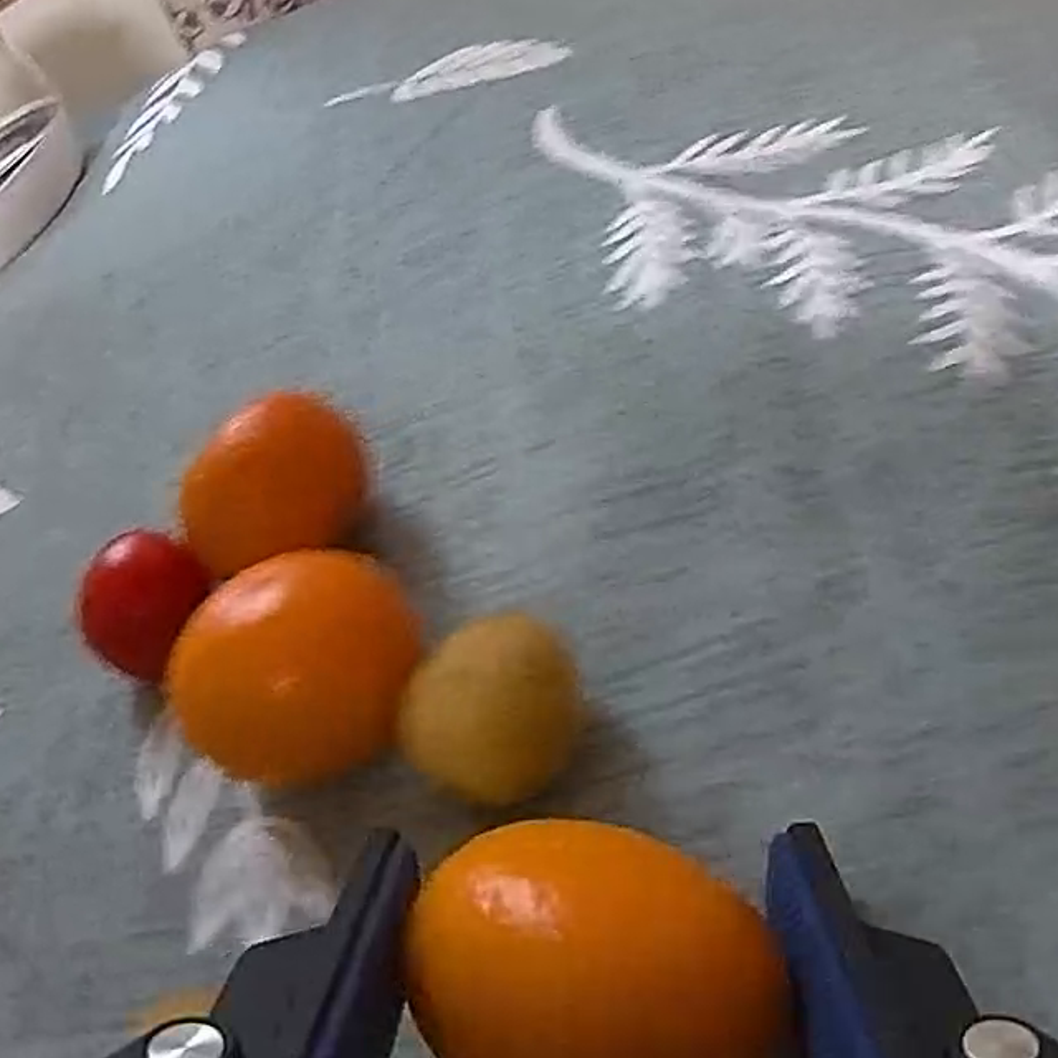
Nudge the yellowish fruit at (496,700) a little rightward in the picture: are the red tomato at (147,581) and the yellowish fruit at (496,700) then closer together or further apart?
Further apart.
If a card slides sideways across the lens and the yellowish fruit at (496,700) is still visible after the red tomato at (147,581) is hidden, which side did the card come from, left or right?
Left.
